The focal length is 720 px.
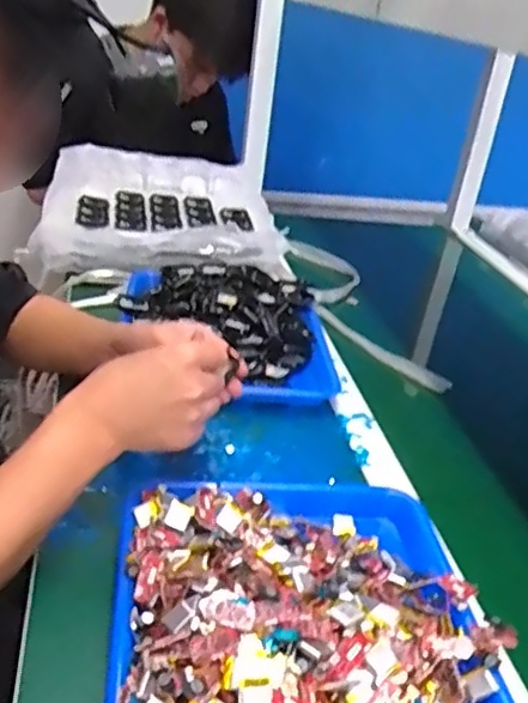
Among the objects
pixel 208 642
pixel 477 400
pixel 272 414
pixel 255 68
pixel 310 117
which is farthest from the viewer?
pixel 310 117

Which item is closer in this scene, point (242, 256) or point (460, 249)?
point (242, 256)

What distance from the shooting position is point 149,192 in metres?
1.161

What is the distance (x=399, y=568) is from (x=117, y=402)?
9.53 inches

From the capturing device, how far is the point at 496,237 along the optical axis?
1.344 m

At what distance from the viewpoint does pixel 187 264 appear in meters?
0.973

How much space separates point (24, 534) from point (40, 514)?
17 mm

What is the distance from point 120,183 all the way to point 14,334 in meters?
0.446

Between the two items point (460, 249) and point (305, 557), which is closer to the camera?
point (305, 557)

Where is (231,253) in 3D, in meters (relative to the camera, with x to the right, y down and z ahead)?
(-0.044, -0.129, 0.985)

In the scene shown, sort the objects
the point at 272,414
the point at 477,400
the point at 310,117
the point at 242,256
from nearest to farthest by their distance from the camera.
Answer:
1. the point at 272,414
2. the point at 242,256
3. the point at 477,400
4. the point at 310,117

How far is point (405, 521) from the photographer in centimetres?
58.6

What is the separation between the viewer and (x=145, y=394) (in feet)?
1.696

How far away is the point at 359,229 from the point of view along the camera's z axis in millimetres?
1644

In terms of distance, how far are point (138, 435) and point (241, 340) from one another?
11.96 inches

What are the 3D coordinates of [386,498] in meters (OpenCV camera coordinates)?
(0.101, 0.122, 0.591)

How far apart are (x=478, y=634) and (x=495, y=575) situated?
1.023 feet

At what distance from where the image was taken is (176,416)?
1.708ft

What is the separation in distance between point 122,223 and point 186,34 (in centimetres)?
56.5

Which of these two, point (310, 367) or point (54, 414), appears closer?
point (54, 414)

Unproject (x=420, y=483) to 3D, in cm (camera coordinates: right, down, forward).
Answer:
(18.2, 15.3, 83.2)

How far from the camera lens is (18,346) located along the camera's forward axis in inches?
32.17

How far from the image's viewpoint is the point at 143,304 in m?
0.863
